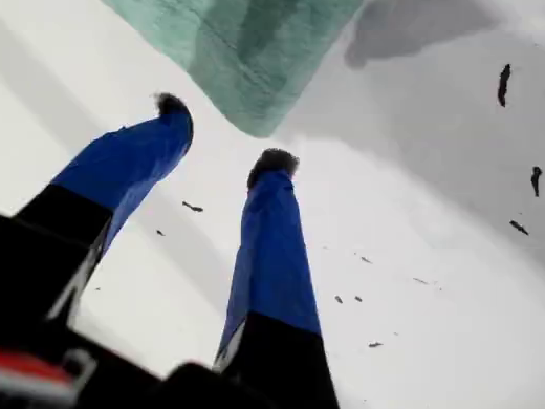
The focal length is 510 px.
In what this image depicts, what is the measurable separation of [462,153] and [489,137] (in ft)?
0.033

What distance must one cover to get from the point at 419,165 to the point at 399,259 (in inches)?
1.77

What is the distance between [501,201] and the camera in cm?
17.3

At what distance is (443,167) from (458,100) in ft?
0.080

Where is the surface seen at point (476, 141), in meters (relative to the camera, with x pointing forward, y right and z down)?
(0.166, 0.064, -0.020)

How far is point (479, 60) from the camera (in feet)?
0.500

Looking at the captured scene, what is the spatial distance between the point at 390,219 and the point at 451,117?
1.91 inches

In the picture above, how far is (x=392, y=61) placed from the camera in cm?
16.6

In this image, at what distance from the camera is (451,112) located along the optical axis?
165 mm

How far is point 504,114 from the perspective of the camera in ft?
0.514

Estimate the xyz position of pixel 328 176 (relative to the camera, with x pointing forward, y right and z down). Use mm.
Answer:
(202, 22, -11)

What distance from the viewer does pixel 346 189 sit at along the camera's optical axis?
202 mm

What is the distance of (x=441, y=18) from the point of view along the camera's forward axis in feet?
0.498

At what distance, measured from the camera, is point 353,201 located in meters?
0.203

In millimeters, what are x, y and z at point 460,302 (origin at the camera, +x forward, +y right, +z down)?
(205, 73, 38)

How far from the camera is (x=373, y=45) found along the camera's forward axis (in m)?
0.166
